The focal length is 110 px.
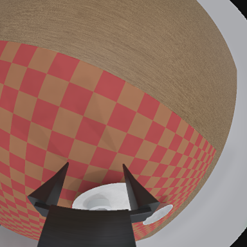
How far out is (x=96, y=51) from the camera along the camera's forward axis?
83.6cm

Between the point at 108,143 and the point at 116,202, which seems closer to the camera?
the point at 108,143

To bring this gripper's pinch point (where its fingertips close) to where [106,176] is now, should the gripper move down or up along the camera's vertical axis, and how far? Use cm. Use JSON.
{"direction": "down", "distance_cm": 3.3}

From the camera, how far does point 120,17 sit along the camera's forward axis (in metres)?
0.807

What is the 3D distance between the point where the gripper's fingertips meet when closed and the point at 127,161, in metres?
0.058

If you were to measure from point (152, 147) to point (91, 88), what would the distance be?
0.147 meters

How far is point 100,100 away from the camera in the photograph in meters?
0.144

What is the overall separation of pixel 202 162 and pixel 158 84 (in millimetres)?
1022

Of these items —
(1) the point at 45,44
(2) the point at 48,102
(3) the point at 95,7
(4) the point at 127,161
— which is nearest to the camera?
(2) the point at 48,102

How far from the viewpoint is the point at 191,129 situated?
9.16 inches

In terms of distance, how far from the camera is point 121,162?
180 millimetres

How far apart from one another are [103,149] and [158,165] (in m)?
0.133

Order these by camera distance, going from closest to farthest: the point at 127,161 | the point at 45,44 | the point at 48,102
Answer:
the point at 48,102 → the point at 127,161 → the point at 45,44

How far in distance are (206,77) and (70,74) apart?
7.528 ft

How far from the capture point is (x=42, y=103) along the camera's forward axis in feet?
0.376

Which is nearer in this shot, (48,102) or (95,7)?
(48,102)

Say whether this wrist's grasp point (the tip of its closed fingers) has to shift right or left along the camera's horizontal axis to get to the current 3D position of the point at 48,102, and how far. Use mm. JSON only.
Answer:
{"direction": "left", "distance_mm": 58}

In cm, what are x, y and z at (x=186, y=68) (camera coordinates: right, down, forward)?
(96.3, -79.0, 127.3)

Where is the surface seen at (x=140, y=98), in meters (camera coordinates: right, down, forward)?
(0.027, -0.038, 0.164)

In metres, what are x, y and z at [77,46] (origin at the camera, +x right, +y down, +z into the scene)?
(-0.399, -0.723, 0.761)

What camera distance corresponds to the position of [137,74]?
1.035 m

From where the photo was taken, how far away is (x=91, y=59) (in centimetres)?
84.2

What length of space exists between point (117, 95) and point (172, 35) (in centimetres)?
170.3

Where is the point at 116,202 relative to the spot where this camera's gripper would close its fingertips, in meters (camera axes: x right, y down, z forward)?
(0.031, 0.117, 0.049)

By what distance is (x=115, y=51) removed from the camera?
2.947 feet

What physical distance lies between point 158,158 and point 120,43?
112.0 centimetres
